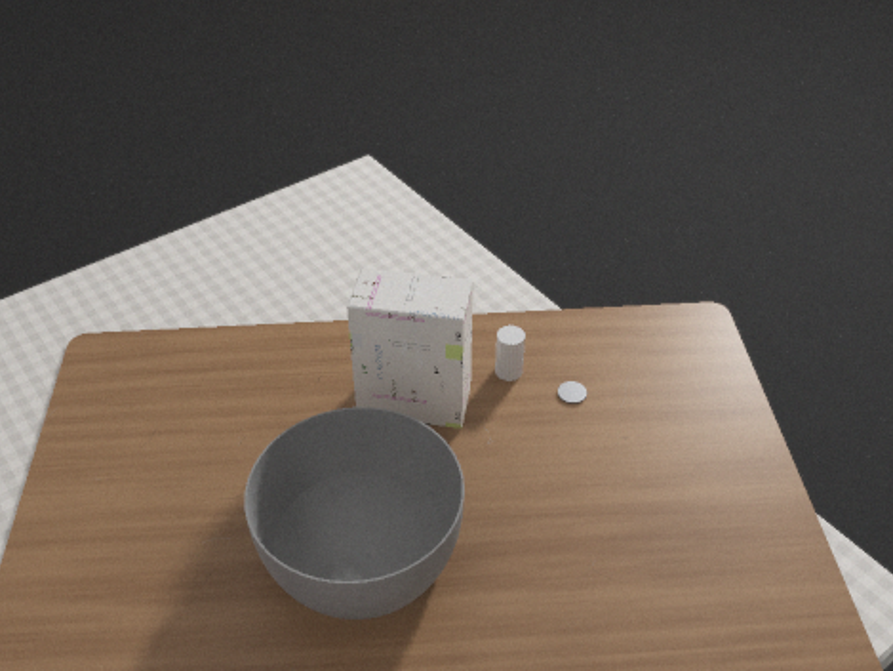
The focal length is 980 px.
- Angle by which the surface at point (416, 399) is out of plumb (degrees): 0
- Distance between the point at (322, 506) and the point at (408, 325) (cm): 11
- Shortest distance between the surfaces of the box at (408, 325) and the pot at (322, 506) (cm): 4
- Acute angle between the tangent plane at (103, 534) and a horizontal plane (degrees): 0
